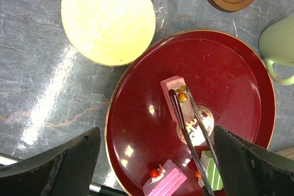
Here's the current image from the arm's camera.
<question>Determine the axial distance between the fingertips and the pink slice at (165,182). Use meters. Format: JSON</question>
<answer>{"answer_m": 0.027}</answer>
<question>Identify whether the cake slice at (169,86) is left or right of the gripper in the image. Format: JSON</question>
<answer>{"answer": "right"}</answer>
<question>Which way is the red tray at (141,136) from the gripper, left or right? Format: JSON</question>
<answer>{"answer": "left"}</answer>
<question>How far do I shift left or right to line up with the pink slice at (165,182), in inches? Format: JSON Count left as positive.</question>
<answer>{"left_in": -0.5}</answer>
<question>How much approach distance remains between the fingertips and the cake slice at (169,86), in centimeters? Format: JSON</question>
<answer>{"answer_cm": 11.6}</answer>
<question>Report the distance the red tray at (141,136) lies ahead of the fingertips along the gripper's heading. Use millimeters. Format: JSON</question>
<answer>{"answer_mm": 82}</answer>
